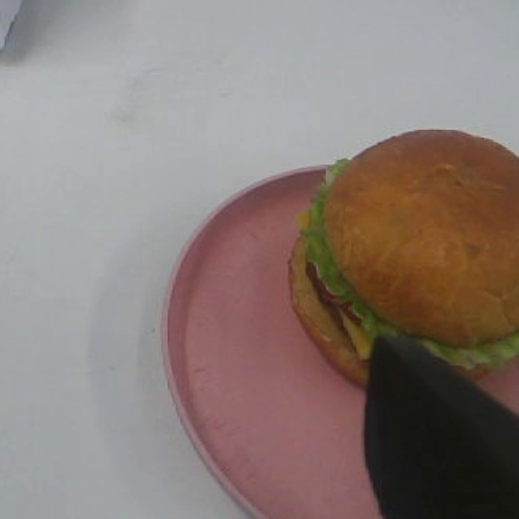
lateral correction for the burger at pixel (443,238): Right by 12.0 cm.
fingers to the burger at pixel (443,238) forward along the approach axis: 17.5 cm.
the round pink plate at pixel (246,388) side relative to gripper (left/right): Right.
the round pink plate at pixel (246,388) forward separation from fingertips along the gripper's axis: 20.8 cm.
